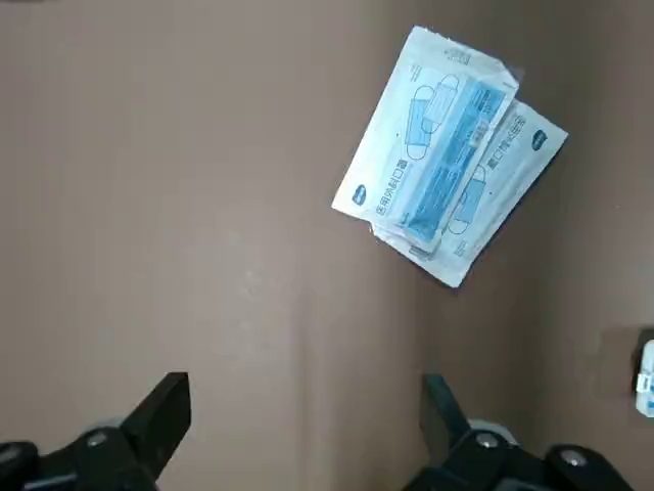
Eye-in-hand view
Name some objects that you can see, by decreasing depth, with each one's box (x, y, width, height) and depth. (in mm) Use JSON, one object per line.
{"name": "blue surgical mask packet", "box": [373, 99, 194, 188], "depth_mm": 503}
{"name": "blue surgical mask packet", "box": [332, 27, 187, 227], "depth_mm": 489}

